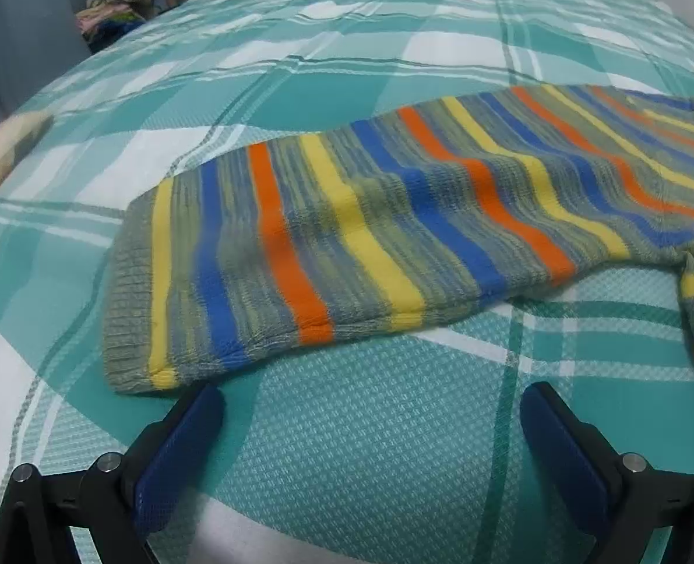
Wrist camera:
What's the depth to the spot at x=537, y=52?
9 in
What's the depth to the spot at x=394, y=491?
3 in
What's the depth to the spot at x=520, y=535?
3 in
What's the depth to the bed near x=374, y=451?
3 in
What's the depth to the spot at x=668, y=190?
5 in
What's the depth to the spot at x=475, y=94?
7 in
